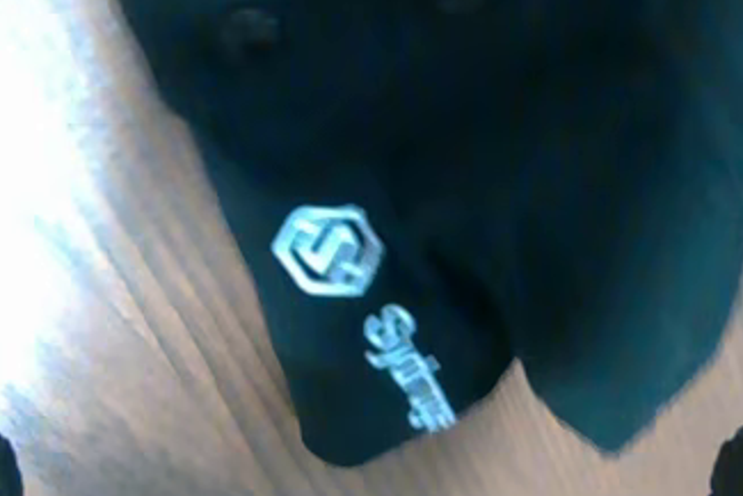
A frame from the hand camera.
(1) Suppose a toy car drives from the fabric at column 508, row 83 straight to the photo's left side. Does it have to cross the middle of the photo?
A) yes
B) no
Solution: A) yes
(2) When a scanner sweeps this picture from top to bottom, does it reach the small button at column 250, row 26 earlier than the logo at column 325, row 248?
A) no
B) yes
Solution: B) yes
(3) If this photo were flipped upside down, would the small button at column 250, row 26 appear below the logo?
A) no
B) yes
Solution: B) yes
